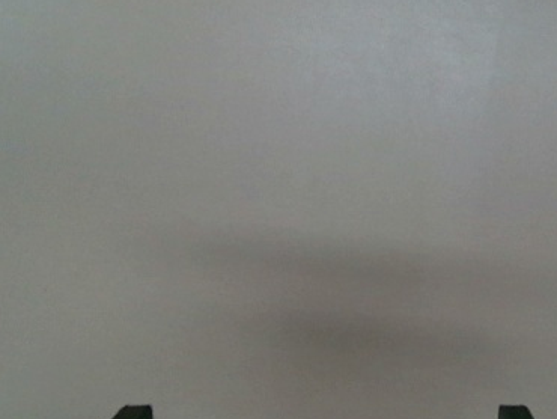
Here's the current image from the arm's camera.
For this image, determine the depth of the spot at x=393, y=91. approximately 585 mm
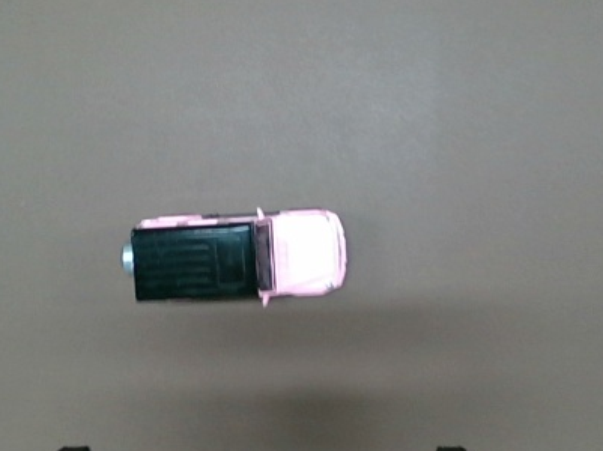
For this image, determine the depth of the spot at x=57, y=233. approximately 376 mm
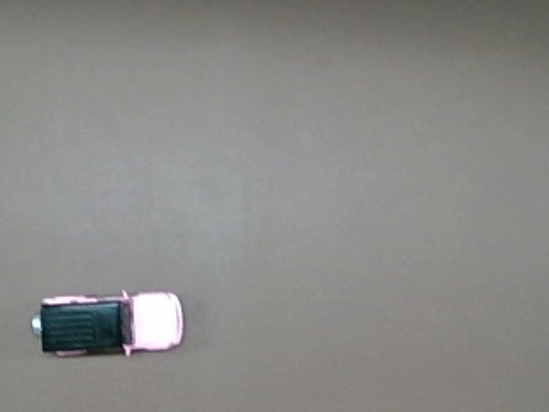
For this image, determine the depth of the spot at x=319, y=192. approximately 641 mm
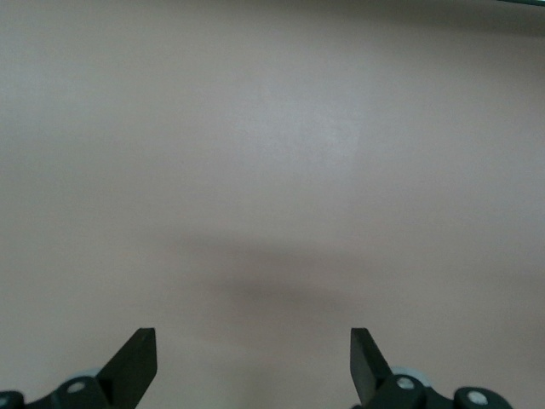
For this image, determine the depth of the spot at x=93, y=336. approximately 675 mm
